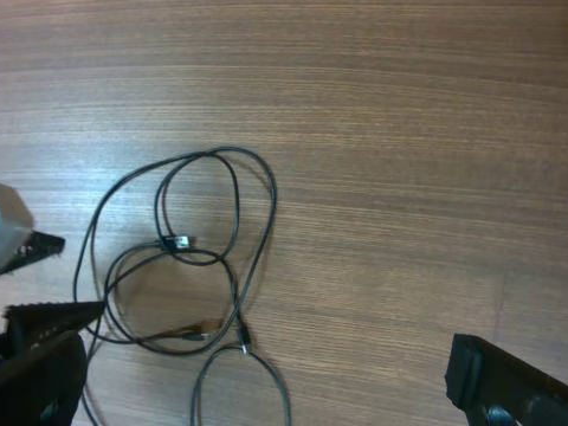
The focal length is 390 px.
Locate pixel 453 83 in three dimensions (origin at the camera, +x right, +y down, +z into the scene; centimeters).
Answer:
(15.3, -11.6, 34.7)

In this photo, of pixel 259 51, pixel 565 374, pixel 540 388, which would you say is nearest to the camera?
pixel 540 388

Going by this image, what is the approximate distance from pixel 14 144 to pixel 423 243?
0.44m

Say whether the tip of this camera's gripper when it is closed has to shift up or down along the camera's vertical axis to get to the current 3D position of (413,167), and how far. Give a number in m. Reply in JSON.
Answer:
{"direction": "up", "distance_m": 0.075}

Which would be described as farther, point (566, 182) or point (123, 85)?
point (123, 85)

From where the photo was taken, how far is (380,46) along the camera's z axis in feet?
1.18

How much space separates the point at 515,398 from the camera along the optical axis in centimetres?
7.4

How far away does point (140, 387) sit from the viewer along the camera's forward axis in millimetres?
366

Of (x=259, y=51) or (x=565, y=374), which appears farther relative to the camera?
(x=259, y=51)

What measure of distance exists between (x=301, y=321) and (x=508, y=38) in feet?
1.03

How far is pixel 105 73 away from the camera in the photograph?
40.5cm

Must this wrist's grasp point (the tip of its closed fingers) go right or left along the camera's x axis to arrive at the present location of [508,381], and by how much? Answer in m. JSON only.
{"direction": "right", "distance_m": 0.047}

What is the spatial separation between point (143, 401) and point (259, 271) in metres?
0.17

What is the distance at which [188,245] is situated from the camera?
370 millimetres

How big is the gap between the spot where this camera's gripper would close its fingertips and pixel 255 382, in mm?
283

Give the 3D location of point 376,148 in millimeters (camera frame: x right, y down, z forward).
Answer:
(85, -59, 353)

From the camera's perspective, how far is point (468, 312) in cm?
32.8

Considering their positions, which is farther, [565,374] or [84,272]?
[84,272]

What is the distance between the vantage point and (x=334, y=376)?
340 mm

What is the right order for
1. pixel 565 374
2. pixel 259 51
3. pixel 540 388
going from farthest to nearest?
pixel 259 51 > pixel 565 374 > pixel 540 388

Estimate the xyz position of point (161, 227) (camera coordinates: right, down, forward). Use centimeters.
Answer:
(-12.2, 1.5, 37.8)

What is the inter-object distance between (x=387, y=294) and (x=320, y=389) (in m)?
0.10

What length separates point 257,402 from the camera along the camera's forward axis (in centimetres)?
34.8

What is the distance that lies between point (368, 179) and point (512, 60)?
16.3 centimetres

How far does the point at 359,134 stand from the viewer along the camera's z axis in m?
0.36

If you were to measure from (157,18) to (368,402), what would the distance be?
0.43m

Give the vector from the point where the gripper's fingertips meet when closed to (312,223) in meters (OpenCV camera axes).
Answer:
(0.029, -0.025, 0.261)
